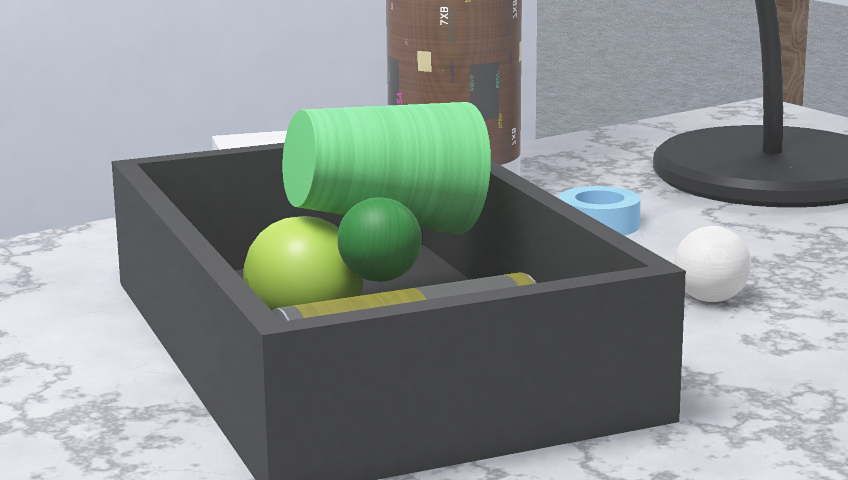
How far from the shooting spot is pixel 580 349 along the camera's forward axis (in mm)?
715

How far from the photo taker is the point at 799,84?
10.053ft

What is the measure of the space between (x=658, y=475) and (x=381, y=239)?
0.609 ft

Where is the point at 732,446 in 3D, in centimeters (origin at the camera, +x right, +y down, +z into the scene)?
(14.0, 9.3, 72.3)

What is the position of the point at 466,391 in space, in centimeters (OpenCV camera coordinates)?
(1.9, 6.6, 69.9)

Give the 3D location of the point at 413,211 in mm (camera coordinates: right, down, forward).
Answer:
(-5, -15, 829)

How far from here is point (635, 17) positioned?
20.622 feet

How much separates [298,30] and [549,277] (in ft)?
2.384

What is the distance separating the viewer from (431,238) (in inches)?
38.68

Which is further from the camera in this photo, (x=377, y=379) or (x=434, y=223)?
(x=434, y=223)

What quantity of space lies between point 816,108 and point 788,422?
418.7 cm

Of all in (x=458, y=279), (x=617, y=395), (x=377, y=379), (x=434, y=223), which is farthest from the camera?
(x=458, y=279)

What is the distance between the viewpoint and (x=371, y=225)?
790 mm

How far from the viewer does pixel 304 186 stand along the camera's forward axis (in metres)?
0.814

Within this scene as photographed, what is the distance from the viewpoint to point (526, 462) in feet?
2.326

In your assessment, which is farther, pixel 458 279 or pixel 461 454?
pixel 458 279

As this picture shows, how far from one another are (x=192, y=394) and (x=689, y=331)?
269 mm

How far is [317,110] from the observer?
2.690ft

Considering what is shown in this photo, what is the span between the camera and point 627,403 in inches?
28.89

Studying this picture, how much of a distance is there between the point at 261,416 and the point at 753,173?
1.725ft

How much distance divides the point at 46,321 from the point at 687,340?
1.150ft

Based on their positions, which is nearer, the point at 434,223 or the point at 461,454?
the point at 461,454

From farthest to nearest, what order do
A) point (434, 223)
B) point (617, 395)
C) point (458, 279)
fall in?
point (458, 279) → point (434, 223) → point (617, 395)
